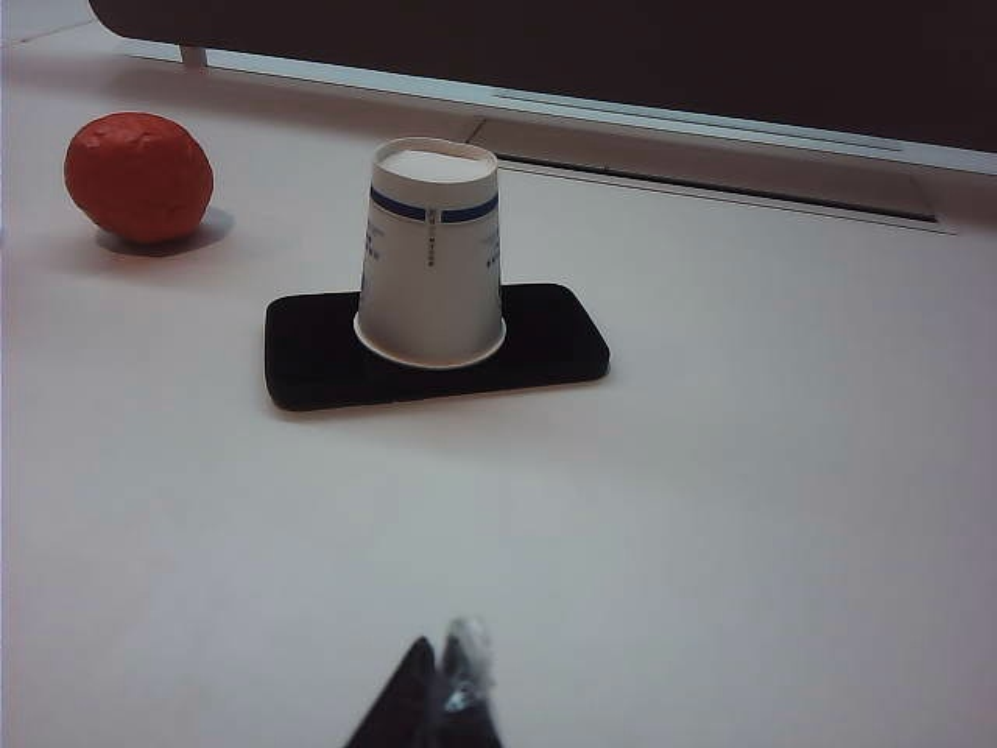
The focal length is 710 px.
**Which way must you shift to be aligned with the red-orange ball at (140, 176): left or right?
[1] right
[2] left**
2

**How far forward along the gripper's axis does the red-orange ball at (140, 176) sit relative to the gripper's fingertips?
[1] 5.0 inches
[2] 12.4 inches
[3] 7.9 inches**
2

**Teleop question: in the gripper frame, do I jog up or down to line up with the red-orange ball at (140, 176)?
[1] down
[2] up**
1

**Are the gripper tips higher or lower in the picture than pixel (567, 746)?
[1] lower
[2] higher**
2

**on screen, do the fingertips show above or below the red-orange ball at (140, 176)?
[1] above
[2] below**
2

